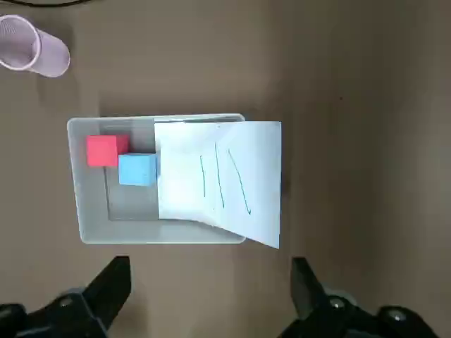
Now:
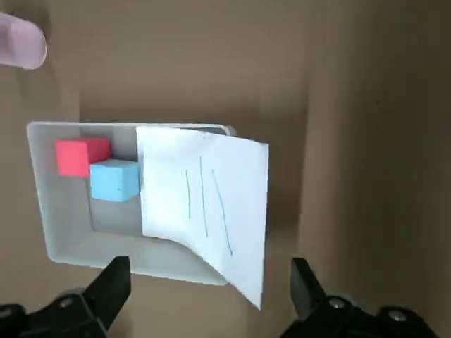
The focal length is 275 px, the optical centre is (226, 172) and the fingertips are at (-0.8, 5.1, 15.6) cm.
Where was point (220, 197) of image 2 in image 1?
[238, 172]
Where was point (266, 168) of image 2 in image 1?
[280, 143]
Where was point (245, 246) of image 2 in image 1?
[263, 205]
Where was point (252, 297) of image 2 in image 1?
[271, 243]
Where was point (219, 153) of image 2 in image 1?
[235, 137]
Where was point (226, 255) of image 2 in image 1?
[244, 216]
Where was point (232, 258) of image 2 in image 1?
[248, 217]
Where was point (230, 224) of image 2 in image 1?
[248, 189]
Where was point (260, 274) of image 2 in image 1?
[277, 225]
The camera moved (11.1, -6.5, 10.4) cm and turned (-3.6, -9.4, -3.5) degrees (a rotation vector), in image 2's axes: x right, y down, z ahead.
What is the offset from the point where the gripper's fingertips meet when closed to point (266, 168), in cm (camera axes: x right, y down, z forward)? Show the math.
In image 1: (280, 143)
Lens distortion: small
Without the rotation = (280, 143) rotated by (3.6, 9.4, 3.5) degrees = (332, 129)
Disparity in x = 332 − 266 = 66 px
Pixels from centre = 332 − 226 = 106 px
Depth = (focal length × move right − pixels from centre × move ahead) / disparity = (275 × 11.1 − 106 × 10.4) / 66 = (3052.5 − 1102.4) / 66 = 1950.1 / 66 = 29.5 cm
Right of the camera = (x − centre x) × depth / focal length = (266 − 226) × 29.5 / 275 = 4.3 cm
Down from the camera = (y − centre y) × depth / focal length = (168 − 172) × 29.5 / 275 = -0.4 cm
Offset = (right, down, depth) − fingertips = (4.3, -0.4, 29.5) − (-0.8, 5.1, 15.6) = (5.1, -5.5, 13.9) cm
Would the fingertips close on that exact spot? no
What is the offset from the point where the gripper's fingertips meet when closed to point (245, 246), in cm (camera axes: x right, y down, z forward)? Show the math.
In image 1: (263, 205)
Lens distortion: small
Without the rotation = (263, 205) rotated by (3.6, 9.4, 3.5) degrees = (308, 192)
Disparity in x = 308 − 245 = 63 px
Pixels from centre = 308 − 226 = 82 px
Depth = (focal length × move right − pixels from centre × move ahead) / disparity = (275 × 11.1 − 82 × 10.4) / 63 = (3052.5 − 852.8) / 63 = 2199.7 / 63 = 34.9 cm
Right of the camera = (x − centre x) × depth / focal length = (245 − 226) × 34.9 / 275 = 2.4 cm
Down from the camera = (y − centre y) × depth / focal length = (246 − 172) × 34.9 / 275 = 9.4 cm
Offset = (right, down, depth) − fingertips = (2.4, 9.4, 34.9) − (-0.8, 5.1, 15.6) = (3.2, 4.3, 19.3) cm
Would the fingertips close on that exact spot? no
